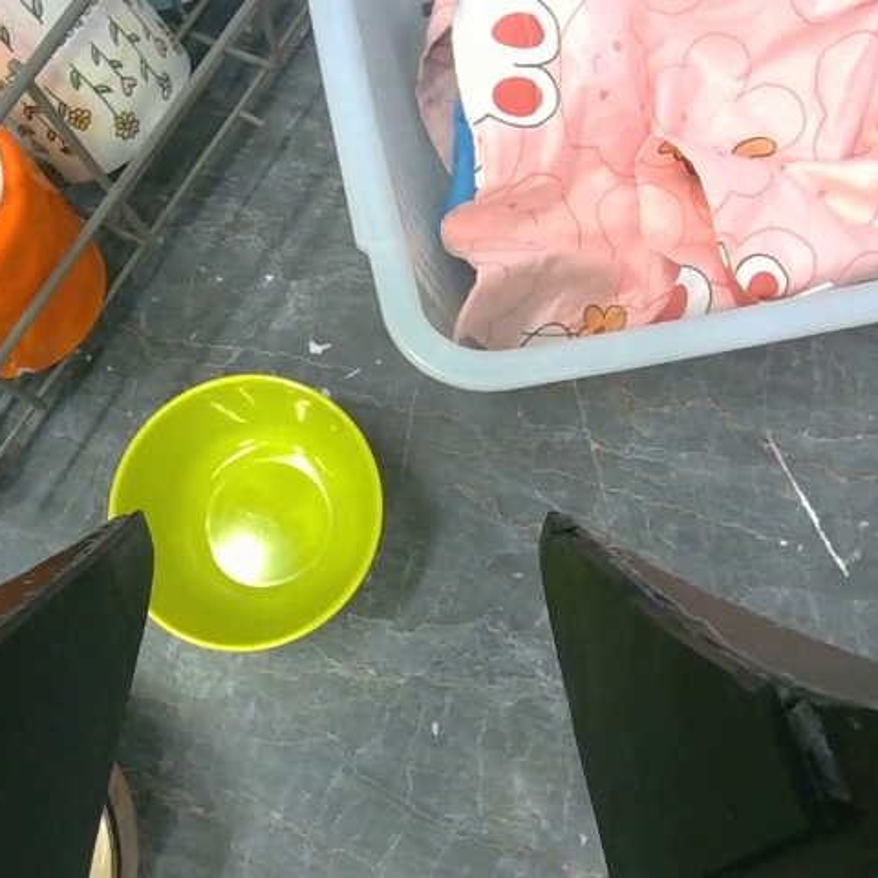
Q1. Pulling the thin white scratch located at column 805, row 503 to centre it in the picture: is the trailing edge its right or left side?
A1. right

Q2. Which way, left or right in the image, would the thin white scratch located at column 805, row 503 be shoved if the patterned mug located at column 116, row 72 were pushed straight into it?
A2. right

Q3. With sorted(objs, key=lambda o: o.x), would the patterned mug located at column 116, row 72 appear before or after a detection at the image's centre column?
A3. before

